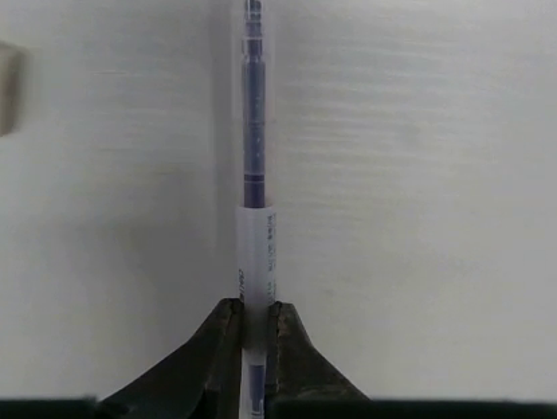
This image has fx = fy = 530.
Quick one: depth of pixel (58, 81)? Roughly 0.132 meters from the viewpoint.
Estimate the distance between the camera and pixel (113, 58). Looks like 0.130 meters.
what depth is pixel (22, 388) at 0.169 meters.
Who's farther from the camera here, pixel (356, 153) or pixel (419, 365)? The more distant is pixel (419, 365).
How far is pixel (191, 369) from where the picture was taken? The depth is 0.091 meters.
What's the range from the camera to pixel (204, 66)? It's about 0.133 meters away.
how far away is pixel (22, 388) from pixel (204, 66) Somewhere around 0.121 meters.
